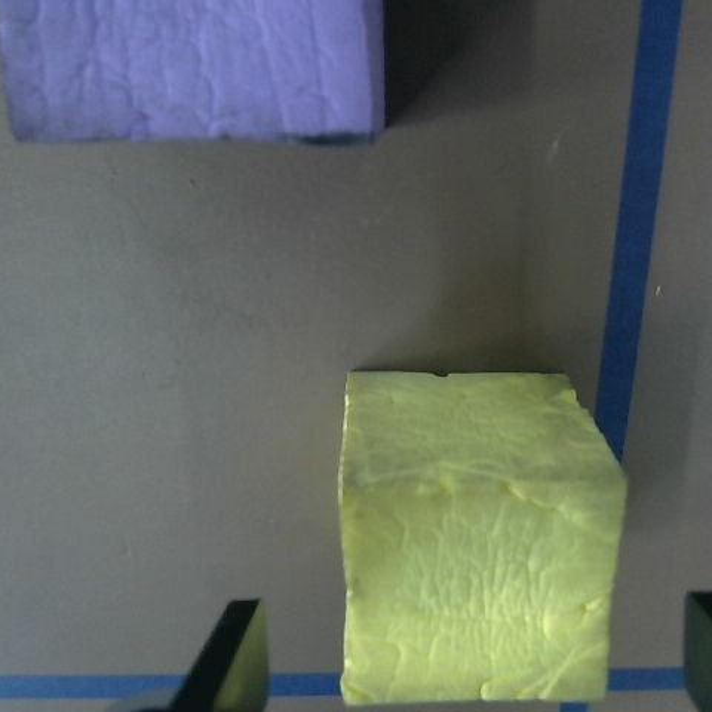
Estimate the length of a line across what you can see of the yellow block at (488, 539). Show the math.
Actual size ~ 5.8 cm
Edge pixels: (341, 539), (619, 539)
Size in pixels = 619 - 341 = 278 px
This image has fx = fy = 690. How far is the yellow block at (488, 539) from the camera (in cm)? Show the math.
Distance = focal length * actual size / size in pixels = 690 * 5.8 / 278 = 14.4 cm
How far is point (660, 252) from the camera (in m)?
0.187
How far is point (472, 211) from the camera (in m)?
0.182
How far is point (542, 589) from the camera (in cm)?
14.8
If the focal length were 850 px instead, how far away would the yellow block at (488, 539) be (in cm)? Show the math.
Distance = focal length * actual size / size in pixels = 850 * 5.8 / 278 = 17.7 cm
